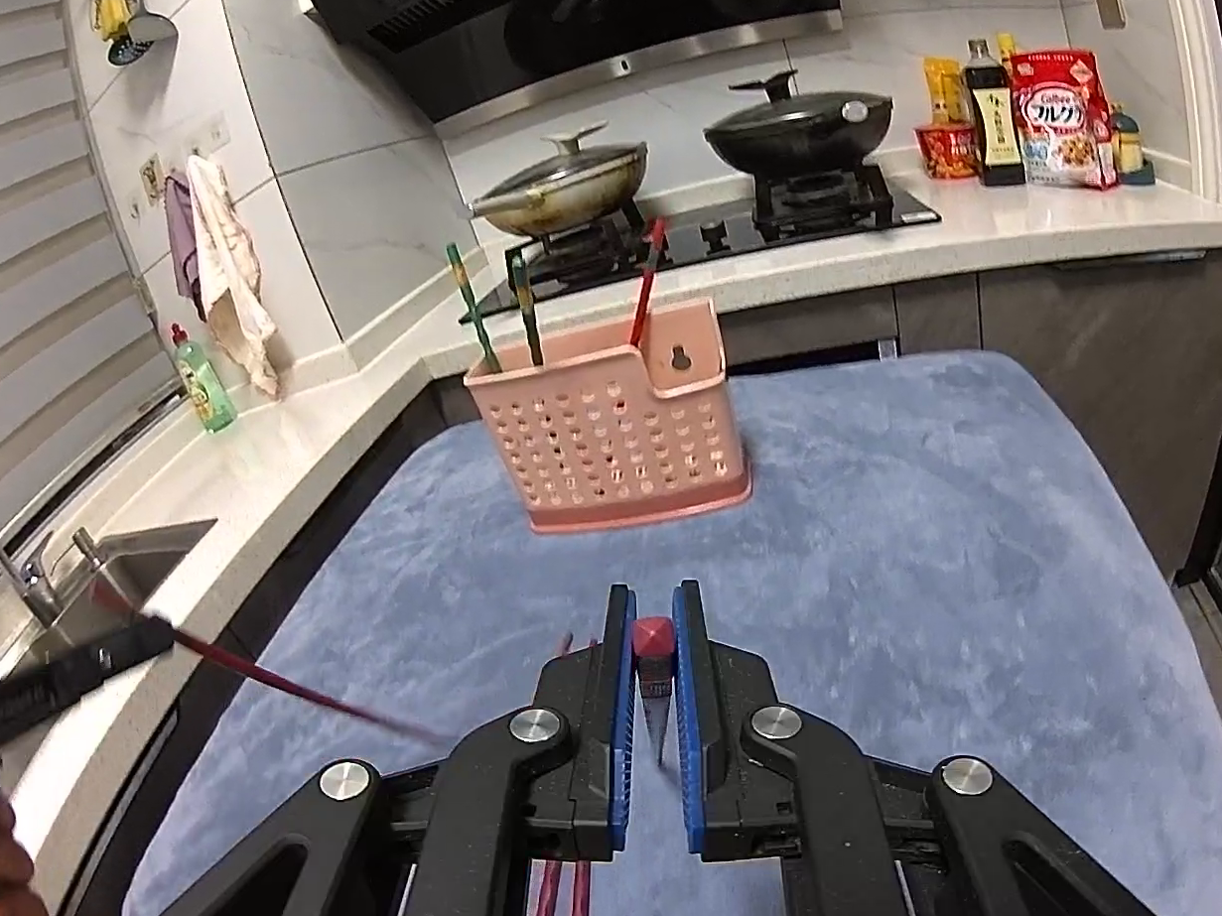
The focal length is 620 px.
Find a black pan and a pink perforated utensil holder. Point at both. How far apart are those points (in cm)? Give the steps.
Black pan: pixel (787, 138), depth: about 80.5 cm
Pink perforated utensil holder: pixel (615, 434), depth: about 44.0 cm
Offset across the image: about 50.0 cm
Depth offset = 80.5 - 44.0 = 36.5 cm
Total distance = sqrt(offset across the image^2 + depth offset^2) = sqrt(50.0^2 + 36.5^2) = 61.9 cm
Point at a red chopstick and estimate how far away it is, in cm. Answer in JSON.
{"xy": [638, 322], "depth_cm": 44.4}
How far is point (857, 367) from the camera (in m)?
0.601
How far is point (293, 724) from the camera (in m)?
0.369
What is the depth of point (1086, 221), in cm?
64.4
